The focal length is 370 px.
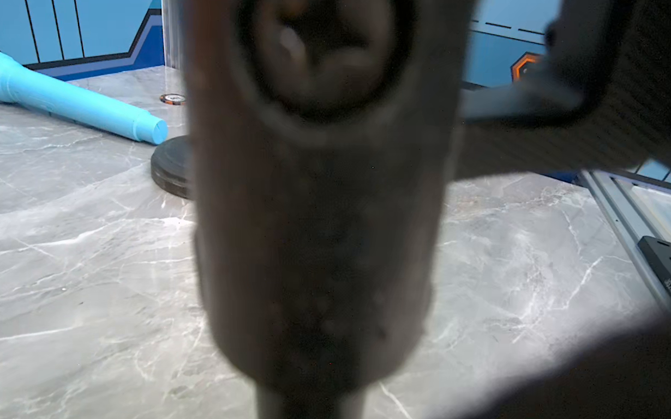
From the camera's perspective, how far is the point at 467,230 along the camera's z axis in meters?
0.359

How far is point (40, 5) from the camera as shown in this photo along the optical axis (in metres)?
0.483

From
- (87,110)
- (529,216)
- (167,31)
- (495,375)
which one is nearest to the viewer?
(495,375)

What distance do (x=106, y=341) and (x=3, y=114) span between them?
347mm

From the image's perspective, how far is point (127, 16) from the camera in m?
0.623

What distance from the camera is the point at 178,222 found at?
276 millimetres

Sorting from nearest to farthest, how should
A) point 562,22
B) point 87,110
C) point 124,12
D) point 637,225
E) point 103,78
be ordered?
point 562,22 → point 87,110 → point 637,225 → point 103,78 → point 124,12

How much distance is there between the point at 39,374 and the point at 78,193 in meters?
0.167

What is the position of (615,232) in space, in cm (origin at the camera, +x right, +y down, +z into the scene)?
(30.1, 2.5, 42.2)

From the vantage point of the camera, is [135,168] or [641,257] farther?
[641,257]

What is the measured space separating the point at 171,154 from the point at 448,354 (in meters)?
0.279

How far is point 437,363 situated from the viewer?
0.702ft

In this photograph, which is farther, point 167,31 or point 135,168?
point 167,31

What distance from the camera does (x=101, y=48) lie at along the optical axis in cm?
58.9

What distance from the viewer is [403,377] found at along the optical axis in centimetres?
20.1

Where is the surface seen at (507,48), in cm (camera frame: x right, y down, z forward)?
(24.5, -21.6, 57.2)

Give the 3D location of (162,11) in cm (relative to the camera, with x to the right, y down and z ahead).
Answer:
(-33.0, -34.8, 69.4)

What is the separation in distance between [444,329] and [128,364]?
18.5 centimetres

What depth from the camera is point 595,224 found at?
0.432 m

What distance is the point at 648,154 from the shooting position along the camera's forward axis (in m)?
0.075

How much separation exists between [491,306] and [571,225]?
209 millimetres

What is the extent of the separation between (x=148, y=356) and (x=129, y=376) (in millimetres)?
13

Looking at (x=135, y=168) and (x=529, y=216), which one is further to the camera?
(x=529, y=216)
